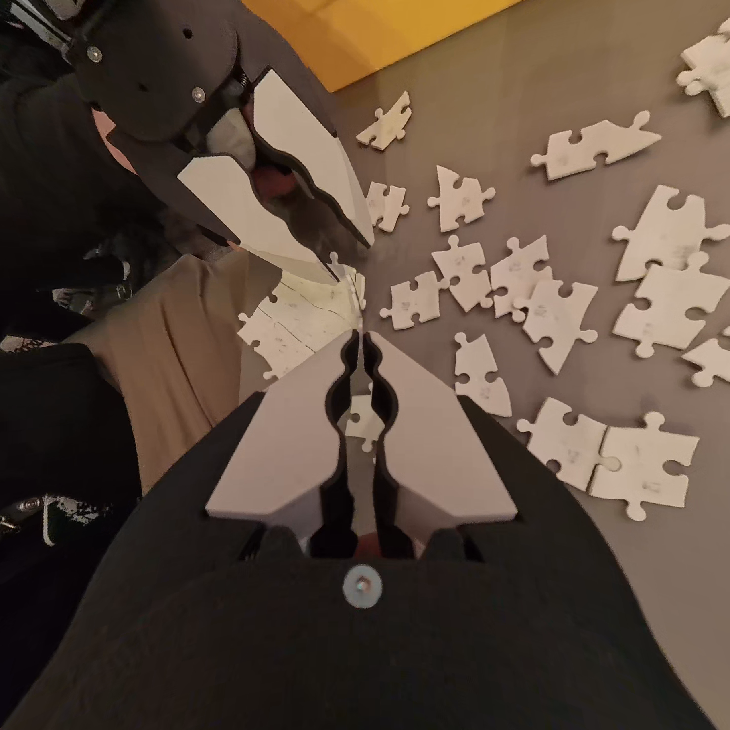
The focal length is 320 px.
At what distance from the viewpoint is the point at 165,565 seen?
5.5 centimetres

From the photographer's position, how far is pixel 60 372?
287 mm

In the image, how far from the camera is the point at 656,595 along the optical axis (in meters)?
0.12

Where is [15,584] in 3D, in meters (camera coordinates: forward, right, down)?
(0.195, -0.213, 0.134)

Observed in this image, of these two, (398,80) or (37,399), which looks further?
(37,399)

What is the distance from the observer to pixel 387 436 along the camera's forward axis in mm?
80

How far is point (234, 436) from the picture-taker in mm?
80

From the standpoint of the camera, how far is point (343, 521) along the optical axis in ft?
0.59

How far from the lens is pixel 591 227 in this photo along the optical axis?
14.8cm

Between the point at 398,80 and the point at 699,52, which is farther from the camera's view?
the point at 398,80

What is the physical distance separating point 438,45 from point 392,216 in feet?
0.38

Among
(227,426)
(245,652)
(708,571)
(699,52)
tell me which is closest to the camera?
(245,652)

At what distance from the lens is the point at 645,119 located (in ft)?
0.46

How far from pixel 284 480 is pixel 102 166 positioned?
281mm

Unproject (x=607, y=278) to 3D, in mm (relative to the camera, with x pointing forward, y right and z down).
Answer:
(142, 105, -37)

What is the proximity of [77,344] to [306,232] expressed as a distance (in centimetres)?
26.8

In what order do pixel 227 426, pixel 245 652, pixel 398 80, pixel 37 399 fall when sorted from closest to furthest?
pixel 245 652 < pixel 227 426 < pixel 398 80 < pixel 37 399

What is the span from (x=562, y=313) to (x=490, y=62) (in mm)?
157

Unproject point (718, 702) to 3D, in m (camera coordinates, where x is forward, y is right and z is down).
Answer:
(0.106, 0.115, 0.110)

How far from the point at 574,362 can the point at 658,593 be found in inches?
3.47

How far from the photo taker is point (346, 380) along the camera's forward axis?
10.3 cm

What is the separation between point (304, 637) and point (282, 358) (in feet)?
0.58
